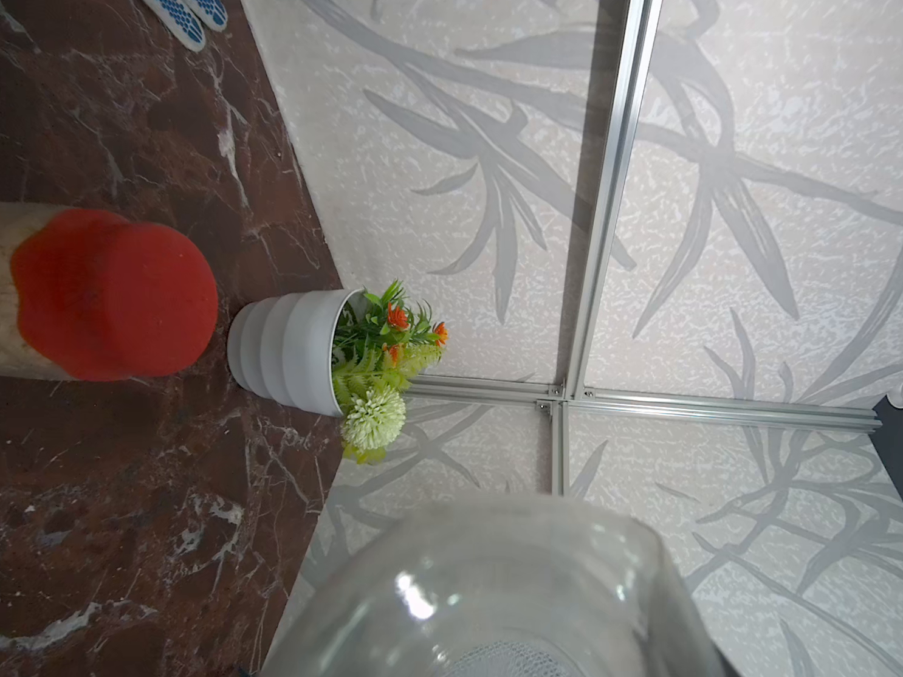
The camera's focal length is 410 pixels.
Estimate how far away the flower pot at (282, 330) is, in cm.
38.0
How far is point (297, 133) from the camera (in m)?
0.504
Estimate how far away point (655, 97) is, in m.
0.450
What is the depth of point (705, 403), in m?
0.774
